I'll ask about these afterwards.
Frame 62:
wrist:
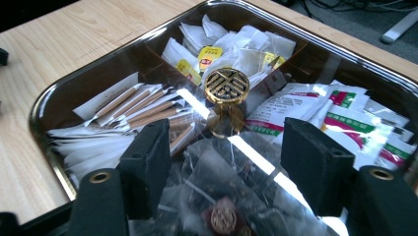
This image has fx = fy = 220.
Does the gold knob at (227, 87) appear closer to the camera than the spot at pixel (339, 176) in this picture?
no
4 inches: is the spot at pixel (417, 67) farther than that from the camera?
yes
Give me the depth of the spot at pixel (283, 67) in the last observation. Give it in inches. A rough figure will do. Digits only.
8
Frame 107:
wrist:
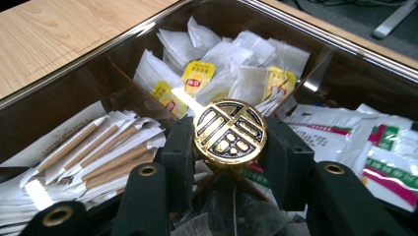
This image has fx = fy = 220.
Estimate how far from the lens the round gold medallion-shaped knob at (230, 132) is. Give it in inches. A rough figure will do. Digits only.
3
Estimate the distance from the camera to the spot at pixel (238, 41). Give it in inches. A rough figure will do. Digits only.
8
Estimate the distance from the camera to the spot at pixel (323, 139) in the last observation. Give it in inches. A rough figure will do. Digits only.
6
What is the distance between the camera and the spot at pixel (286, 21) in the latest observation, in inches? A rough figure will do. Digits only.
7
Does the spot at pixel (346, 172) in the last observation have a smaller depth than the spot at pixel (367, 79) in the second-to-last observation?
yes
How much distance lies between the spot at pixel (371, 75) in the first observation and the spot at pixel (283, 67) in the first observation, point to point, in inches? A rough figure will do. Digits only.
3
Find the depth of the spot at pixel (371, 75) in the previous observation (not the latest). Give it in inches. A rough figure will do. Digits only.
8
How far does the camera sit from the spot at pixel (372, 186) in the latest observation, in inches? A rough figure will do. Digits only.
5
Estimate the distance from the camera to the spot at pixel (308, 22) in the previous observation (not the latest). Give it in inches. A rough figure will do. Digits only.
13
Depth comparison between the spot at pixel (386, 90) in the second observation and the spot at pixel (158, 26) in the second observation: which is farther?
spot at pixel (158, 26) in the second observation
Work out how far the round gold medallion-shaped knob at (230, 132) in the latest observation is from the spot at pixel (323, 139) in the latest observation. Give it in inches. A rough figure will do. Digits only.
3
